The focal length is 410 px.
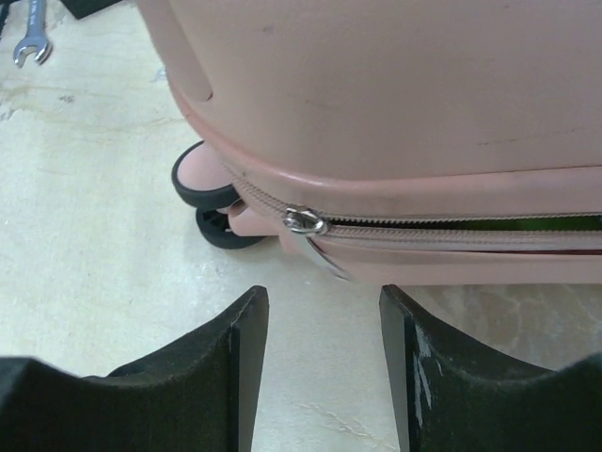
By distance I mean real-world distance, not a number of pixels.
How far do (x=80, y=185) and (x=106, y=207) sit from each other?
0.04 meters

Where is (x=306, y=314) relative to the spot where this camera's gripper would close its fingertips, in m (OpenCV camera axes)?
(-0.005, 0.024, 0.096)

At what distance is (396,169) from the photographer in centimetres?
10.3

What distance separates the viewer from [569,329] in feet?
0.68

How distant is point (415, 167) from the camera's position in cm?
10.2

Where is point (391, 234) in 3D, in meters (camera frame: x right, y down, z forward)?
(0.029, 0.003, 0.128)

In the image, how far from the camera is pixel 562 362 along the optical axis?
0.661 ft

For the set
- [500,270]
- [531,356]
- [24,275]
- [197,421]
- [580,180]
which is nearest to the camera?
[197,421]

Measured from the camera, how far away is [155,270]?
0.916ft

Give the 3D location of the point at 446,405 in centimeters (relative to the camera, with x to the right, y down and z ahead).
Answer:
(2.6, 3.2, 7.0)

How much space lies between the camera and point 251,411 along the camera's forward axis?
0.12m

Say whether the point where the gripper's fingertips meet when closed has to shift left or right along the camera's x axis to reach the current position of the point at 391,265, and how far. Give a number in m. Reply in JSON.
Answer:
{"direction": "right", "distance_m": 0.026}

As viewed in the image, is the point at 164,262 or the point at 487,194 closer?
the point at 487,194

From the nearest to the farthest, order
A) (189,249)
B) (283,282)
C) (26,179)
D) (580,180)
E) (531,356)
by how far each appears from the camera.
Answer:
(580,180) < (531,356) < (283,282) < (189,249) < (26,179)

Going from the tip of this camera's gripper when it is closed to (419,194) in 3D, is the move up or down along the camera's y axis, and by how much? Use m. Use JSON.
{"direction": "up", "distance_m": 0.037}

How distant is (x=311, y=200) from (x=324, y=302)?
0.13 m

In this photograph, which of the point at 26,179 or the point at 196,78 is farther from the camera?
the point at 26,179

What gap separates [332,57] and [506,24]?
0.103 feet

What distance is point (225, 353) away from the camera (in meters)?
0.09

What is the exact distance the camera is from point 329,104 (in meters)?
0.09

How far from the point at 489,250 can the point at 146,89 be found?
31.6cm

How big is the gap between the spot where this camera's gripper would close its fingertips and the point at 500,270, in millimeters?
68

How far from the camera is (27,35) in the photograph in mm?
410

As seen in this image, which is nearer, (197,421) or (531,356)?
(197,421)

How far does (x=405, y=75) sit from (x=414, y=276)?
0.10m

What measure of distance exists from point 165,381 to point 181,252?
0.22 metres

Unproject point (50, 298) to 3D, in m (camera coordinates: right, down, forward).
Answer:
(-0.172, 0.050, 0.290)
